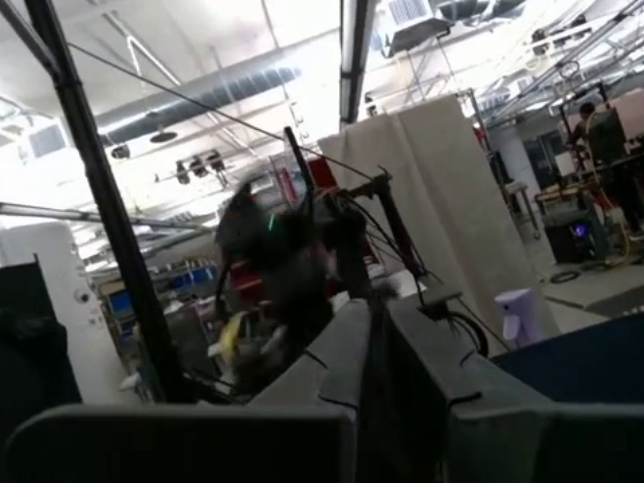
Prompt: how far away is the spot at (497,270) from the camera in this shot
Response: Roughly 2608 mm from the viewpoint.

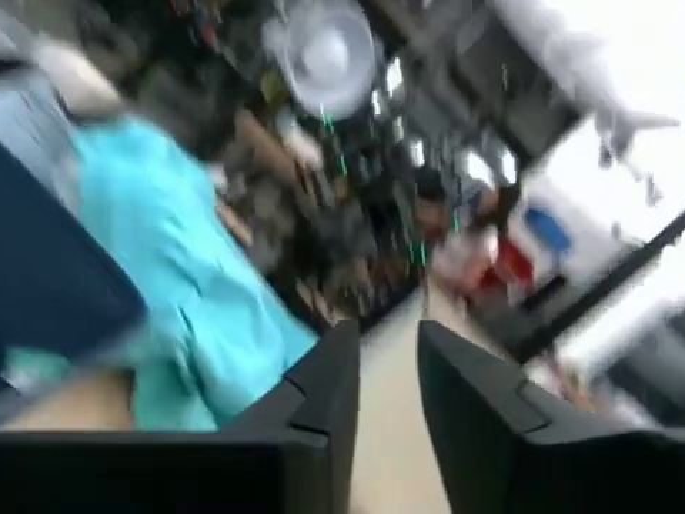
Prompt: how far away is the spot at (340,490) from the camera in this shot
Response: Roughly 74 mm from the viewpoint.

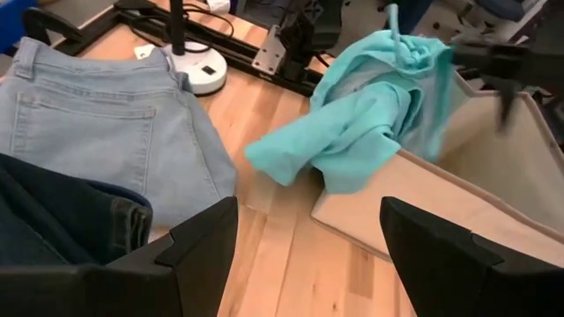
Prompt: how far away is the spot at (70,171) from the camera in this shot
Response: Roughly 335 mm from the viewpoint.

